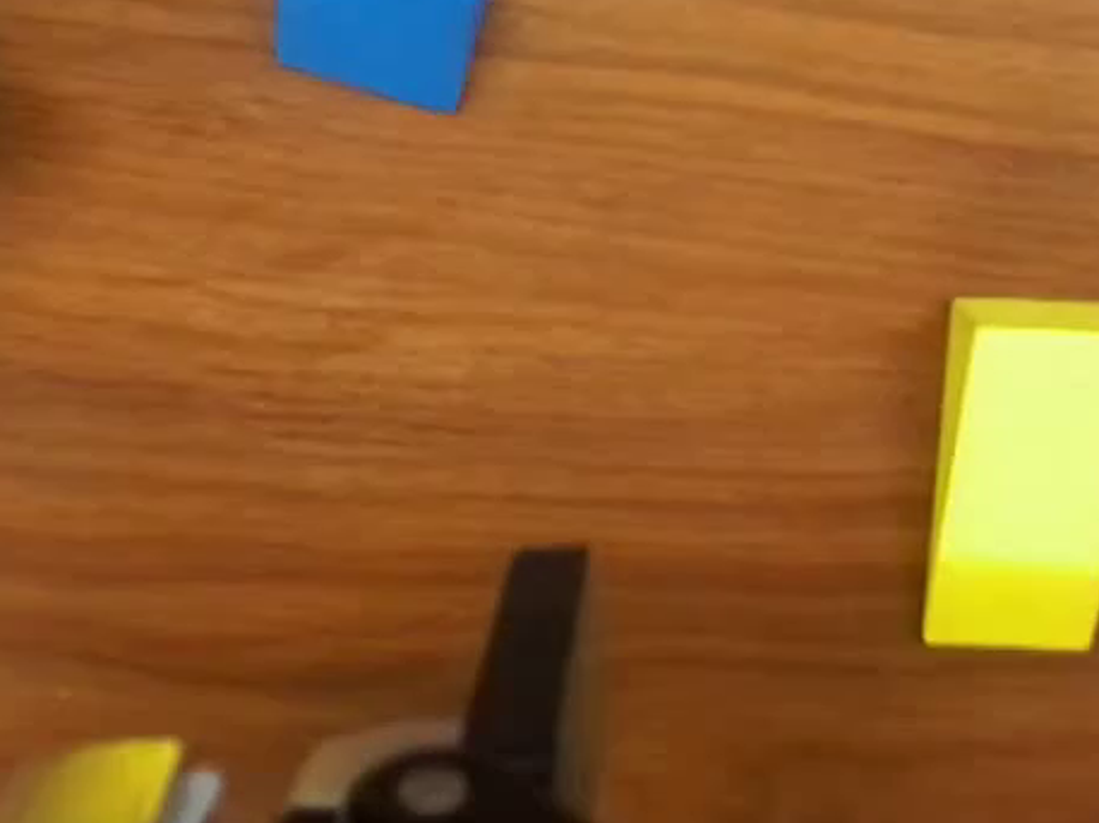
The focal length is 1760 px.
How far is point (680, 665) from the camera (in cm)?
30.6
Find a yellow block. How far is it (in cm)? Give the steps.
Position in the image: (1054, 375)
Edges: (1032, 649), (1064, 303)
Span in pixels = sqrt((1064 - 1032)^2 + (649 - 303)^2) = 347 px
True span: about 5.7 cm
Depth = focal length * true span / span in pixels = 1760 * 5.7 / 347 = 28.9 cm
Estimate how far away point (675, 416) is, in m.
0.296
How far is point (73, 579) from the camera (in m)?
0.302
